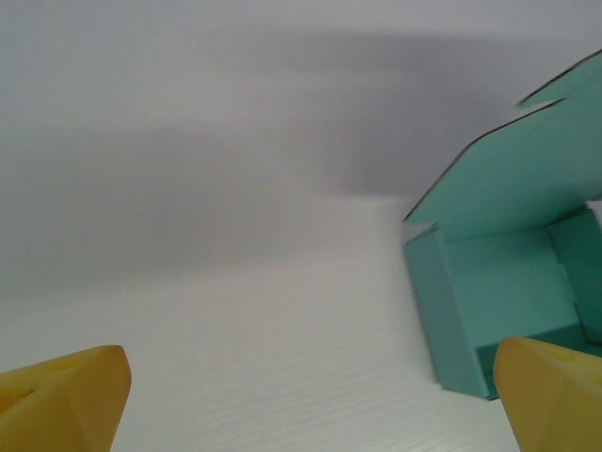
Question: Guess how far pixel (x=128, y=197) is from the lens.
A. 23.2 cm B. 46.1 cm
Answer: A

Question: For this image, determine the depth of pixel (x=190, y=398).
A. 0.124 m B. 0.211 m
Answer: B

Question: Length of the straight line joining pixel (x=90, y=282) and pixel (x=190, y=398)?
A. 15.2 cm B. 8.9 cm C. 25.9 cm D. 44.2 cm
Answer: B

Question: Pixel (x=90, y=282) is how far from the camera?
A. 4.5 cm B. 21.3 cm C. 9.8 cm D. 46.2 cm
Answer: B

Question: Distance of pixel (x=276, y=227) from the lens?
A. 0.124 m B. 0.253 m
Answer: B

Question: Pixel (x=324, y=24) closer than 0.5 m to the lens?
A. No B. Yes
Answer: B

